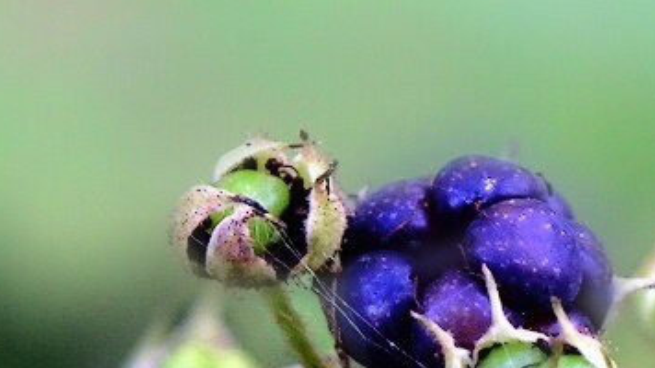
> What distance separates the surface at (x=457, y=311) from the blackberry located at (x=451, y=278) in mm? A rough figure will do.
2 mm
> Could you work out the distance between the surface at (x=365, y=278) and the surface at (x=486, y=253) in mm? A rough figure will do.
6 mm
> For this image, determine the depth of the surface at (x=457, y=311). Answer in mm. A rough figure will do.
97 mm
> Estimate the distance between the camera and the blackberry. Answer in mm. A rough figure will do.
99 mm
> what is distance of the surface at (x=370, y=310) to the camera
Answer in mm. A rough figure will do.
98 mm
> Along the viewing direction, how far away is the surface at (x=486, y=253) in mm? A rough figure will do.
98 mm
